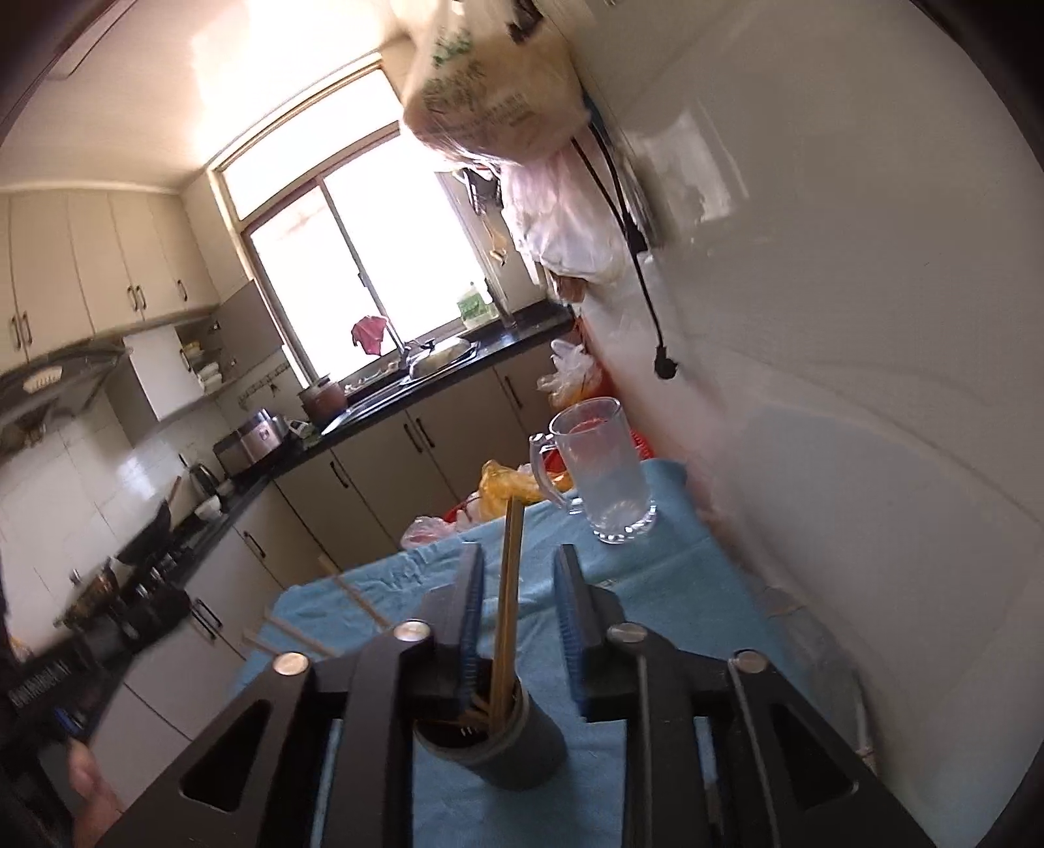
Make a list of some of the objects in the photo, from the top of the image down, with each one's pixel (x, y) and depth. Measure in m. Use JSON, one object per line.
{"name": "white plastic bag", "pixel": [554, 212], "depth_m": 0.542}
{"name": "red cloth", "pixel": [368, 333], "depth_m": 1.682}
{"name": "black power cord", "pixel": [665, 368], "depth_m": 0.588}
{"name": "white plastic bag", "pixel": [577, 374], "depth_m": 1.189}
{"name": "silver rice cooker", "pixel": [262, 434], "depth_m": 1.535}
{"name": "clear glass mug", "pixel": [592, 436], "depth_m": 0.394}
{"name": "yellow plastic bag", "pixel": [498, 483], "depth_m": 0.885}
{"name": "white plastic bag", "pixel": [469, 516], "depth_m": 0.947}
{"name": "white plastic bag", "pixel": [423, 531], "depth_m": 0.979}
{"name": "wooden chopstick", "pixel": [503, 678], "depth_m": 0.227}
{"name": "dark gray cylindrical holder", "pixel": [531, 747], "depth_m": 0.214}

